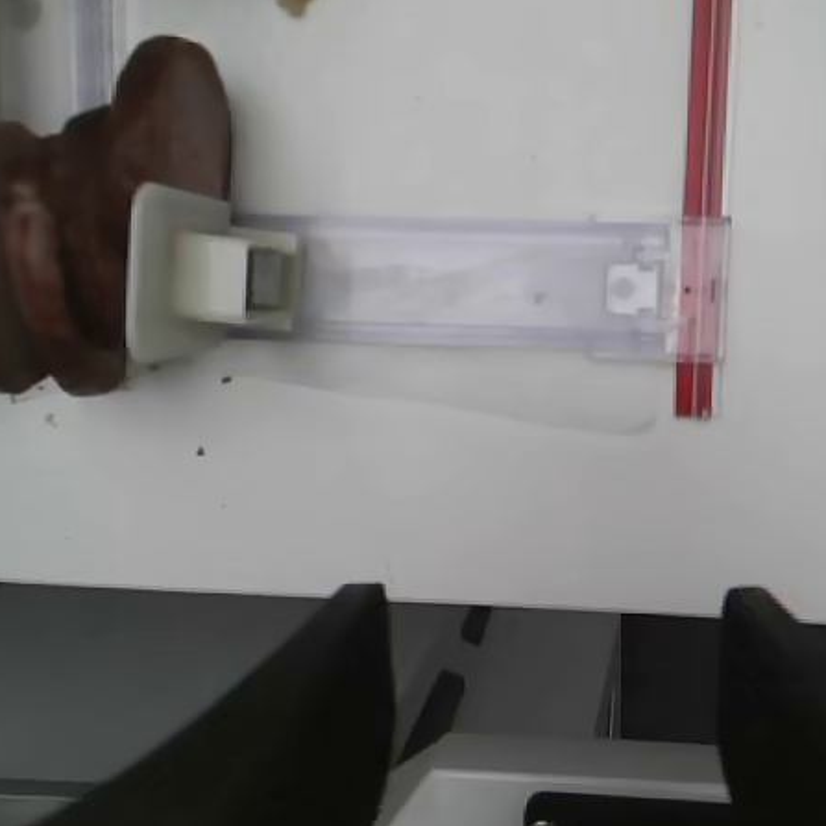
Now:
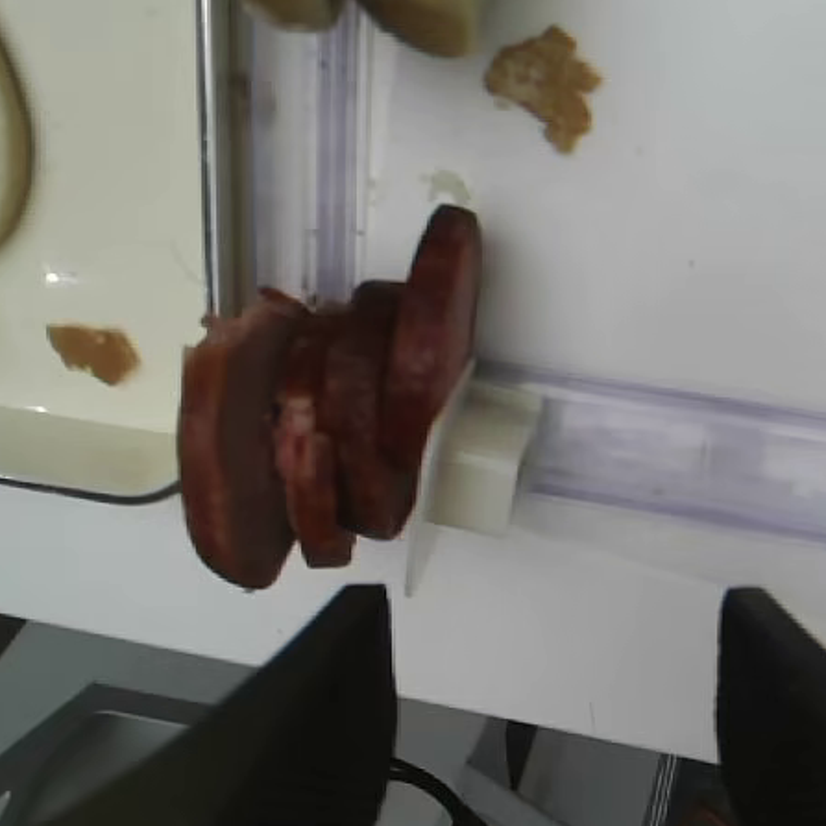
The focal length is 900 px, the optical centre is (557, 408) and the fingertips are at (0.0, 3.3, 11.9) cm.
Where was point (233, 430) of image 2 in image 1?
out of view
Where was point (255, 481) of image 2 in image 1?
out of view
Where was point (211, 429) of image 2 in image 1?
out of view
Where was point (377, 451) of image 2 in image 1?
[100, 226]
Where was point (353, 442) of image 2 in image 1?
[78, 219]
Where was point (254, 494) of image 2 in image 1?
out of view
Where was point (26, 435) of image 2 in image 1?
out of view
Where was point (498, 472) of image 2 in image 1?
[222, 249]
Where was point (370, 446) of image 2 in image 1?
[93, 221]
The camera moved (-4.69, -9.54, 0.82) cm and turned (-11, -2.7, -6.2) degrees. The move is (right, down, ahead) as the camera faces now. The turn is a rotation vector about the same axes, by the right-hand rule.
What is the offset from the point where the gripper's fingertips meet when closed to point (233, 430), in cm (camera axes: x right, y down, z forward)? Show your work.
In image 1: out of view, so can't triangulate
Depth by eye ≈ 17.2 cm
Right of the camera = (x − centre x) × depth / focal length = (233 − 557) × 17.2 / 900 = -6.2 cm
Down from the camera = (y − centre y) × depth / focal length = (430 − 408) × 17.2 / 900 = 0.4 cm
From the fingertips = (right, down, depth) − fingertips = (-6.2, 0.4, 17.2) − (0.0, 3.3, 11.9) = (-6.2, -2.9, 5.3) cm
Between the fingers? no
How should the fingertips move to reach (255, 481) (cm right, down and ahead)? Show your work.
In image 1: out of view, so can't triangulate
Depth by eye ≈ 17.9 cm
Right of the camera = (x − centre x) × depth / focal length = (255 − 557) × 17.9 / 900 = -6.0 cm
Down from the camera = (y − centre y) × depth / focal length = (481 − 408) × 17.9 / 900 = 1.5 cm
From the fingertips = (right, down, depth) − fingertips = (-6.0, 1.5, 17.9) − (0.0, 3.3, 11.9) = (-6.0, -1.8, 6.0) cm
Between the fingers? no
